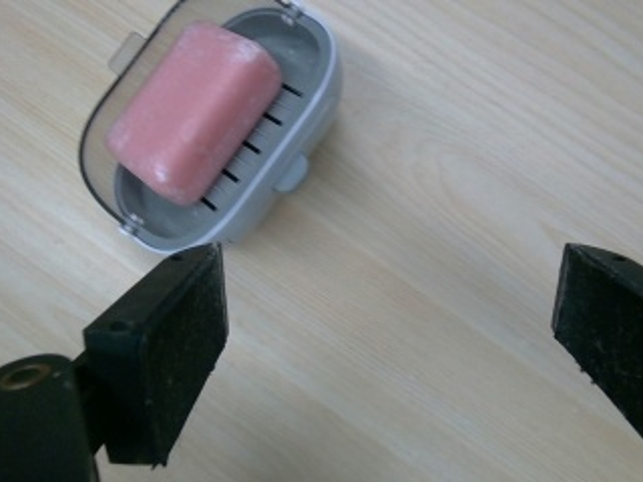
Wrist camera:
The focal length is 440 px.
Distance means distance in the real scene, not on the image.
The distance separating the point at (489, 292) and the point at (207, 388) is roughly 0.165 meters.
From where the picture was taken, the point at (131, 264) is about 0.252 meters away.
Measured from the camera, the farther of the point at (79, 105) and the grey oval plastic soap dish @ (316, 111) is the point at (79, 105).
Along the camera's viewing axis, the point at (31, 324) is 0.254 meters out.
